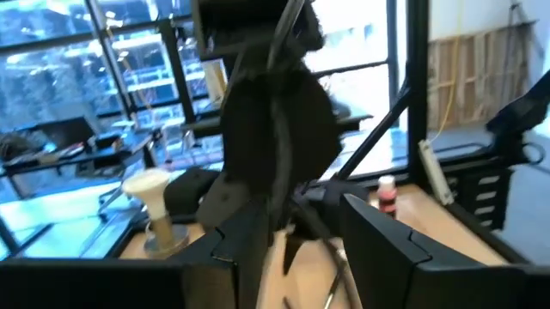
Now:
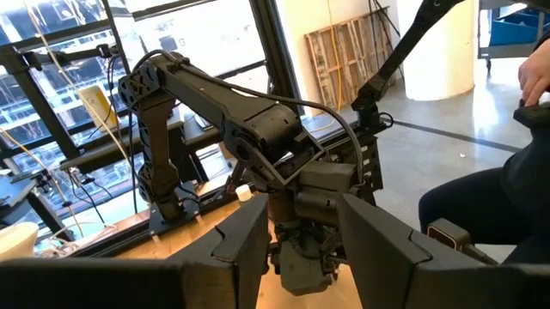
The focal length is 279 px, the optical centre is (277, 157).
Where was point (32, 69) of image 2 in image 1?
[179, 40]
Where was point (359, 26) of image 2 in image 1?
[490, 40]
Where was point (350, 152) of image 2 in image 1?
[476, 179]
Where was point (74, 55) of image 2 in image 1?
hidden
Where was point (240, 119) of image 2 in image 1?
moved
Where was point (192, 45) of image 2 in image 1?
hidden
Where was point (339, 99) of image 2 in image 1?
[445, 118]
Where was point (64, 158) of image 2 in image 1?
[182, 121]
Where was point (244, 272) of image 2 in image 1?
on the gripper
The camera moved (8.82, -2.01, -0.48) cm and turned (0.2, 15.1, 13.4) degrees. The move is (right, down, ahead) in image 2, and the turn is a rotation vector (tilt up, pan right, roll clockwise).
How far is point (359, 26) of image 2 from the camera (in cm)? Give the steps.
Same point in image 1: (490, 40)
Lens distortion: small
Without the rotation = (490, 40) rotated by (-0.2, -15.1, -13.4) degrees = (365, 24)
Disparity in x = 365 - 359 = 6 px, too small to triangulate
Estimated depth ≈ 357.3 cm
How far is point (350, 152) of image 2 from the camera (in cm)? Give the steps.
Same point in image 1: (476, 179)
Lens distortion: small
Without the rotation = (476, 179) rotated by (-0.2, -15.1, -13.4) degrees = (381, 144)
Disparity in x = 381 - 350 = 31 px
Pixels from centre = 381 - 277 = 104 px
Depth = (focal length × move right - pixels from centre × move ahead) / disparity = (279 × 8.82 - 104 × (-0.48)) / 31 = (2460.78 - (-49.92)) / 31 = 2510.7 / 31 = 81.0 cm
